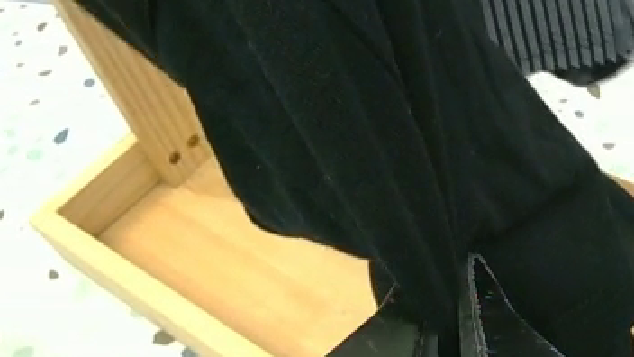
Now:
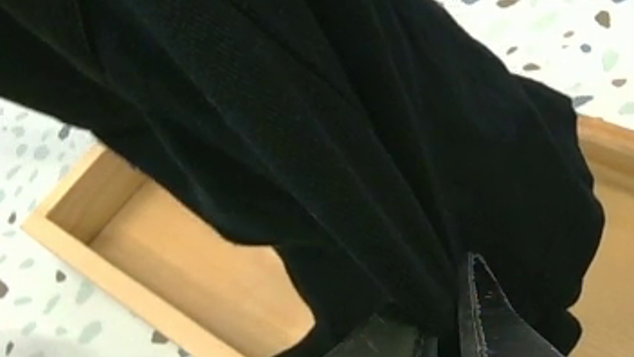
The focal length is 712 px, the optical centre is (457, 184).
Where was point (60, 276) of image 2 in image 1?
[53, 275]
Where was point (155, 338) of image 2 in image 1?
[158, 338]
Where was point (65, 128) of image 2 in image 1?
[63, 134]
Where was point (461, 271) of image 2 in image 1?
on the gripper
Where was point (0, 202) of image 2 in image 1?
out of view
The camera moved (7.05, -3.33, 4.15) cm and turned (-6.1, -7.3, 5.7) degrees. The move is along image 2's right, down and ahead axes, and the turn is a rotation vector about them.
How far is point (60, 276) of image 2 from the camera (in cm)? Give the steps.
Match in image 1: (53, 275)
Lens distortion: small
Corrected for the turn = (53, 275) rotated by (6.1, 7.3, -5.7) degrees = (175, 228)
Shift in x = 175 - 60 = 115 px
Pixels from centre = 175 - 457 = -282 px
Depth = (focal length × move right - pixels from centre × move ahead) / shift = (712 × 7.05 - (-282) × 4.15) / 115 = (5019.6 - (-1170.3)) / 115 = 6189.9 / 115 = 53.8 cm
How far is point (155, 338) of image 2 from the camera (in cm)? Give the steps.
Match in image 1: (158, 338)
Lens distortion: small
Corrected for the turn = (158, 338) rotated by (6.1, 7.3, -5.7) degrees = (276, 278)
Shift in x = 276 - 155 = 121 px
Pixels from centre = 276 - 457 = -181 px
Depth = (focal length × move right - pixels from centre × move ahead) / shift = (712 × 7.05 - (-181) × 4.15) / 121 = (5019.6 - (-751.15)) / 121 = 5770.75 / 121 = 47.7 cm
